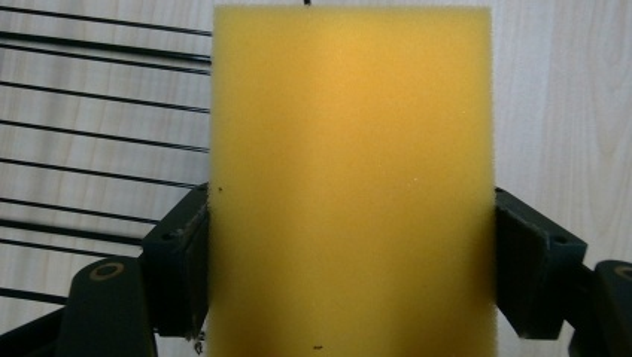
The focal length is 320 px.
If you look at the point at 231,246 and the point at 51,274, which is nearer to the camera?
the point at 231,246

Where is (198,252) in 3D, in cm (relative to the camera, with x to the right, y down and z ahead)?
(-2.6, 1.7, 7.3)

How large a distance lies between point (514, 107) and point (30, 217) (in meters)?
0.275

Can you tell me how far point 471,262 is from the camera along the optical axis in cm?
7.6

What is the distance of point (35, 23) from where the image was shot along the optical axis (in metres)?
0.180

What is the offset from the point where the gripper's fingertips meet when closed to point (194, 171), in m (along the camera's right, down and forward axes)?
(-0.076, -0.011, 0.064)

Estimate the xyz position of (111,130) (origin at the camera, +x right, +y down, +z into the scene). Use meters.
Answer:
(-0.113, -0.027, 0.178)

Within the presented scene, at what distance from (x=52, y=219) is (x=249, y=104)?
0.170 metres

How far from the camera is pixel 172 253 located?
0.065 metres

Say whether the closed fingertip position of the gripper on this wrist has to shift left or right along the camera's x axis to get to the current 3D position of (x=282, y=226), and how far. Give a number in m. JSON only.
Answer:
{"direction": "left", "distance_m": 0.017}

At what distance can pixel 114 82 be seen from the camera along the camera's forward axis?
179 mm

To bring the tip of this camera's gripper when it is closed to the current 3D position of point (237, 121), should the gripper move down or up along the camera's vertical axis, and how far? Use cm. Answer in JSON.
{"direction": "up", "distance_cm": 2.1}

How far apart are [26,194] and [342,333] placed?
19.6 cm

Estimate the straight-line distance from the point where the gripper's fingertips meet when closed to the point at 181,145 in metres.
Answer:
0.108

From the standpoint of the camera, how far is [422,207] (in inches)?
2.94

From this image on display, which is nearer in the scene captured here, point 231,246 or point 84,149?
point 231,246

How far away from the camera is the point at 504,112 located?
179 mm

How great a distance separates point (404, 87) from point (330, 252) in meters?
0.041

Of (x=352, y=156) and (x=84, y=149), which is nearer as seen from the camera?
(x=352, y=156)

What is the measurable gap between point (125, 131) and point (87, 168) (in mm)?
30

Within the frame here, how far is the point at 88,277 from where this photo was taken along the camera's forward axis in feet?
0.203

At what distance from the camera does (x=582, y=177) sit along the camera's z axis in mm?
178

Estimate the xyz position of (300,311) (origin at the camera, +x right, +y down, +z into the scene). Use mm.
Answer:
(-4, 31, 75)

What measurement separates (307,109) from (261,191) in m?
0.021

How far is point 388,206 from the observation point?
74 millimetres
